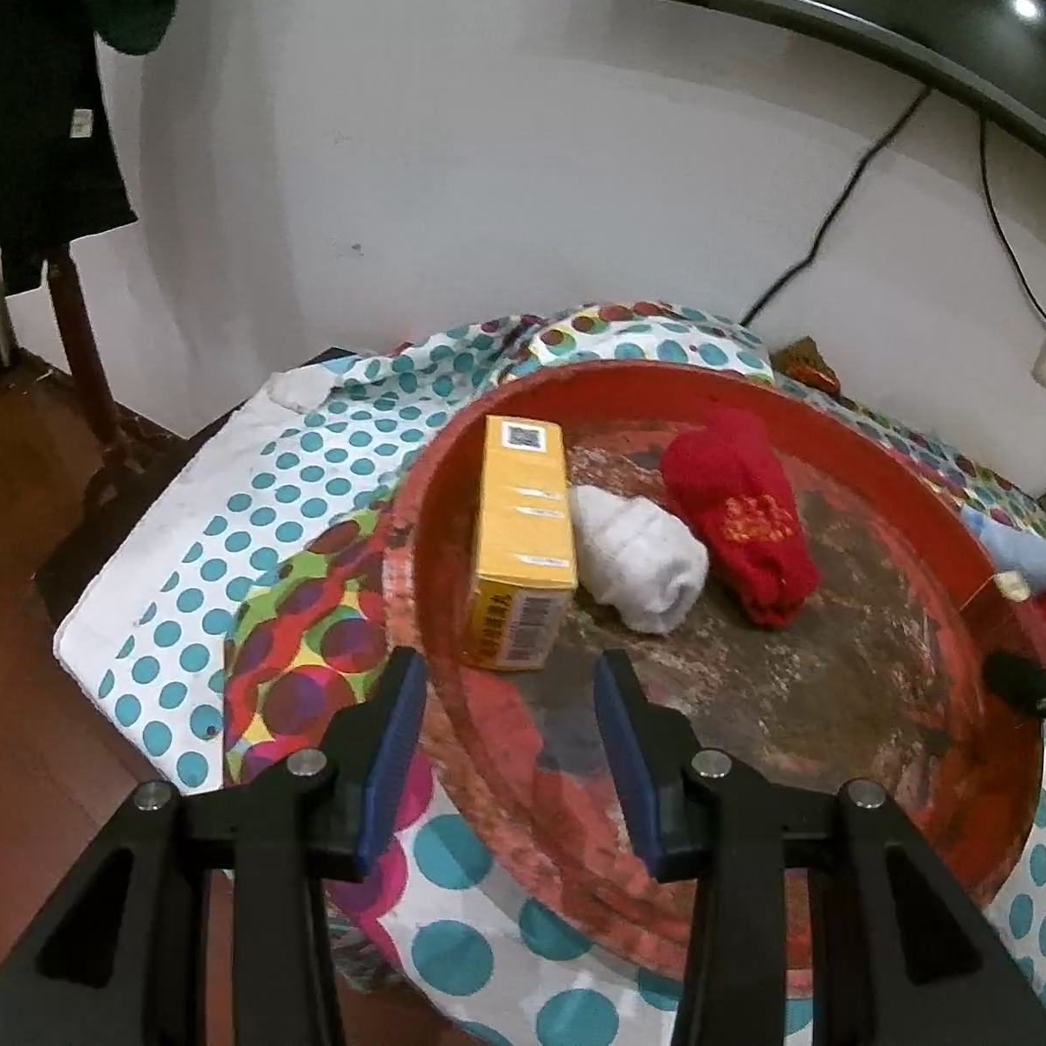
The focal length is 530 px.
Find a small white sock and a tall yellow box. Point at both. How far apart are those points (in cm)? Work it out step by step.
Small white sock: pixel (643, 563), depth ≈ 19.1 cm
Tall yellow box: pixel (523, 551), depth ≈ 16.4 cm
Difference across the image ≈ 4.6 cm
Depth difference = 19.1 - 16.4 = 2.7 cm
Straight-line distance = sqrt(difference across the image^2 + depth difference^2) = sqrt(4.6^2 + 2.7^2) = 5.3 cm
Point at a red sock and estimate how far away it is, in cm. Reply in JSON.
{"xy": [725, 477], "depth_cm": 22.7}
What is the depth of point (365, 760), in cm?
7.8
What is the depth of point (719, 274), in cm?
41.9
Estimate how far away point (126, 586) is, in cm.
35.7
